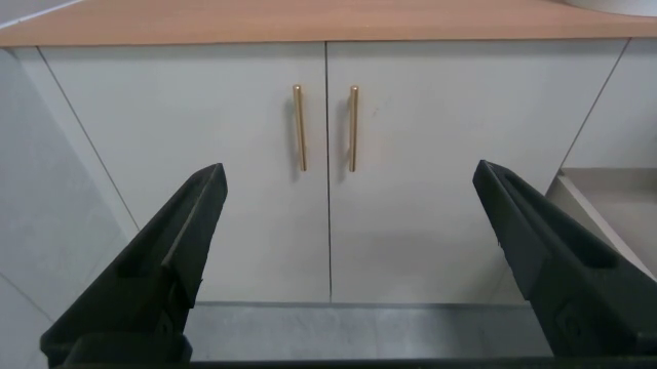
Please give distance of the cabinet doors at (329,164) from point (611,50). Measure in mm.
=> Roughly 431 millimeters.
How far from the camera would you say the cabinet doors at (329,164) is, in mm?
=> Roughly 568 millimeters.
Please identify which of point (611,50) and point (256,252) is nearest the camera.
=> Point (611,50).
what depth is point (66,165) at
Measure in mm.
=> Roughly 542 millimeters.
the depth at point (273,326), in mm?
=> Roughly 912 millimeters.
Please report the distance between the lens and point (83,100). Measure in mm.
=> Roughly 493 millimeters.
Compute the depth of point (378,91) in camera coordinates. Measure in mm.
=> Roughly 478 millimeters.
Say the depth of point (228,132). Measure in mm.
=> Roughly 526 millimeters.
